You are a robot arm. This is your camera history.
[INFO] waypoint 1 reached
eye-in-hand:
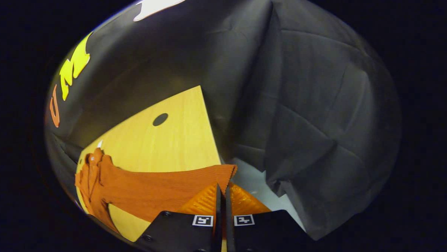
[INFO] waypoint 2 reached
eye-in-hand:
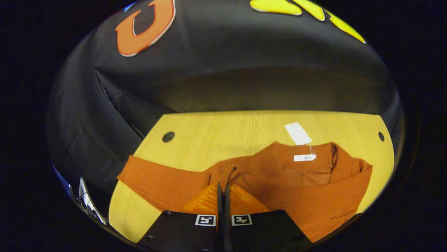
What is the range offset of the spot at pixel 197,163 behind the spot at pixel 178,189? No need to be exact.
Something like 6 cm.

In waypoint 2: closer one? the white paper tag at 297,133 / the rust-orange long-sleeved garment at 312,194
I'd say the rust-orange long-sleeved garment.

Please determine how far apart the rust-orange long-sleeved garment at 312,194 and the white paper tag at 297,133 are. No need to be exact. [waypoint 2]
The distance is about 19 cm.

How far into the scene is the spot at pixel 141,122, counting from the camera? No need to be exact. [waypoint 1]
34 cm, roughly.

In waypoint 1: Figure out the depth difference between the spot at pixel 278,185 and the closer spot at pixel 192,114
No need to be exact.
40 cm, approximately.

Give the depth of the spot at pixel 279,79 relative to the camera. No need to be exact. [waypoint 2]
26 cm, roughly.

